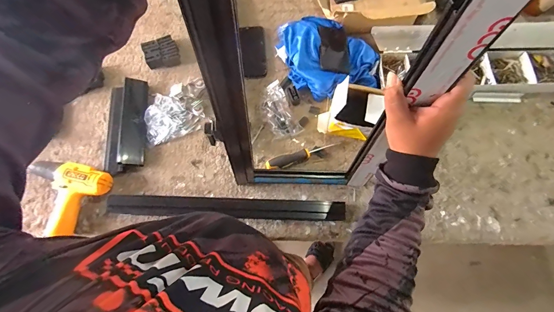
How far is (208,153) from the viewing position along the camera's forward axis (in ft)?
2.375

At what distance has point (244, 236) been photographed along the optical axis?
42.4 centimetres

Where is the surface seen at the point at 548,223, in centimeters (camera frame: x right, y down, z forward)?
(62.6, 15.6, 66.0)

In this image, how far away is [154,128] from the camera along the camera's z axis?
0.727 m

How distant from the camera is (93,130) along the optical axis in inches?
28.99

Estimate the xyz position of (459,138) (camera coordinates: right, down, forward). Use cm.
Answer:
(46.3, -4.5, 72.8)

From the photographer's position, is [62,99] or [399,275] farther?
[399,275]

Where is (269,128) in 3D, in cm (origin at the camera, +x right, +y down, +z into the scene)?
(-2.0, -7.2, 75.0)

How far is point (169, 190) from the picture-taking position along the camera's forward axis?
0.693m

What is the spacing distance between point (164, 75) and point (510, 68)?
0.940 m

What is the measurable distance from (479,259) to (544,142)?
852 mm

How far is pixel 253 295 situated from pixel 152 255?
0.111m

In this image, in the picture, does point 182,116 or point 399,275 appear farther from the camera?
point 182,116

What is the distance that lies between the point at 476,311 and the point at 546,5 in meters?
1.264

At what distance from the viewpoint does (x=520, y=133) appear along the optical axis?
73.0cm

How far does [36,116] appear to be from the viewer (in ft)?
0.540

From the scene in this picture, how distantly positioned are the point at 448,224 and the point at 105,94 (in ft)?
3.041

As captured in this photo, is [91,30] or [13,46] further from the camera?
[91,30]

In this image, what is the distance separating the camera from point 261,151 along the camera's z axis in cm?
72.5

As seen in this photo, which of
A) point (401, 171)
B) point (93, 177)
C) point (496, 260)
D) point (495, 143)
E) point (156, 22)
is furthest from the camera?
point (496, 260)

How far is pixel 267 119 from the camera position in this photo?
0.749 meters

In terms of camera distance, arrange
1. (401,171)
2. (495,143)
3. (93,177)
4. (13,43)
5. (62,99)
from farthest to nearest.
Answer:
1. (495,143)
2. (93,177)
3. (401,171)
4. (62,99)
5. (13,43)

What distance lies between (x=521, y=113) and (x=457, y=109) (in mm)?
605
